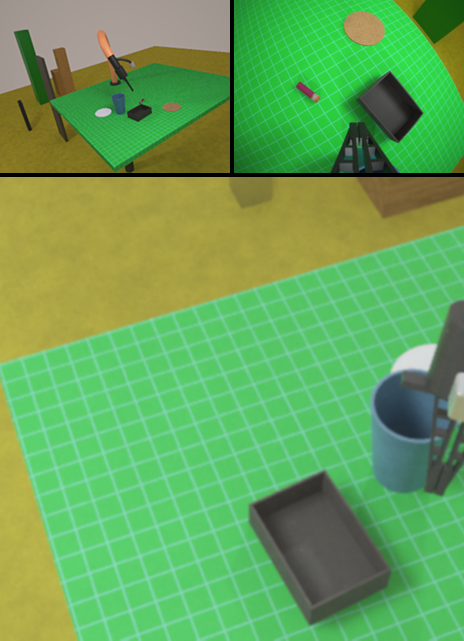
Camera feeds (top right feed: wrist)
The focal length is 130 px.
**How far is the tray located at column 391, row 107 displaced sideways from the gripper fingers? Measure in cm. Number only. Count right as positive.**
8.0

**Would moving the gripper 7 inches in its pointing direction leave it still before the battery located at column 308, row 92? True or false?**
false

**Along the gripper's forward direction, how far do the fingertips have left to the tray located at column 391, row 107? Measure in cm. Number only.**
12.1

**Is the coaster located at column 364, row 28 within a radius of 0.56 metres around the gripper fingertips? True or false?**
true

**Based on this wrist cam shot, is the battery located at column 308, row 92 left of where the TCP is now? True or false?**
true

